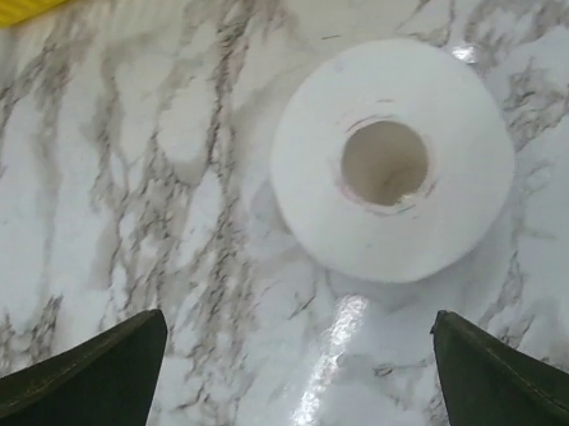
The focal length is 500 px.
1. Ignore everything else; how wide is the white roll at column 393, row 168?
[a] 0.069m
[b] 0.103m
[b] 0.103m
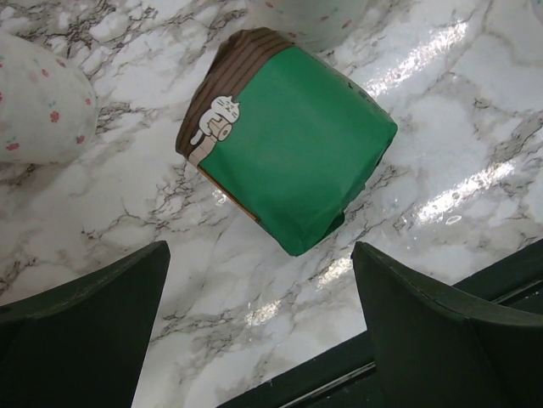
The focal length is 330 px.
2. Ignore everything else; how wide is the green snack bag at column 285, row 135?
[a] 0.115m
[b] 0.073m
[a] 0.115m
